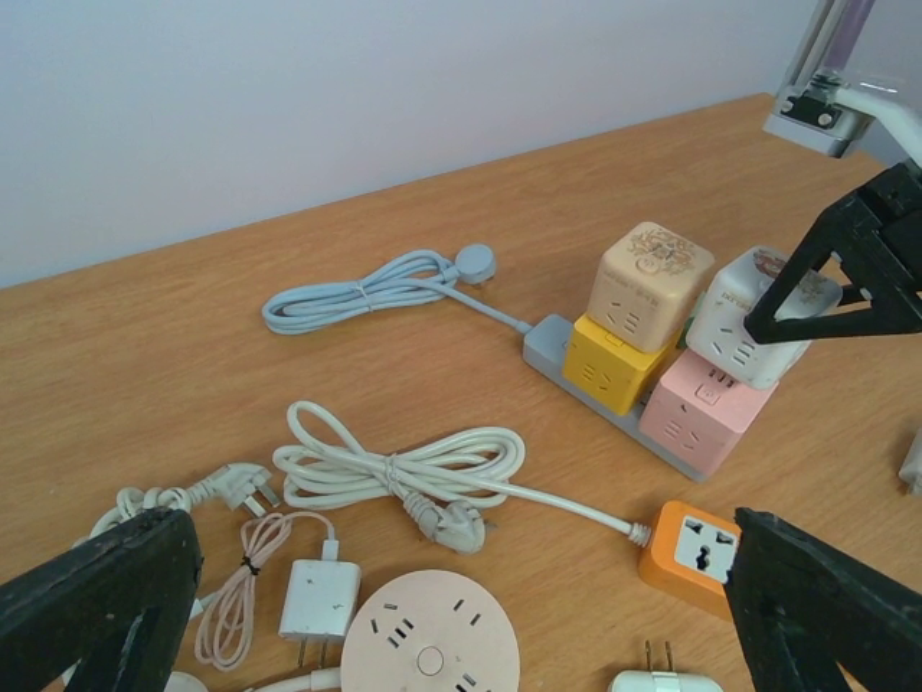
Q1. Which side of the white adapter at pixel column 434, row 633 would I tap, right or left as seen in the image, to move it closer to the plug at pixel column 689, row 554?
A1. Left

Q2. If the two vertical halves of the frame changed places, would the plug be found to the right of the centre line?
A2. No

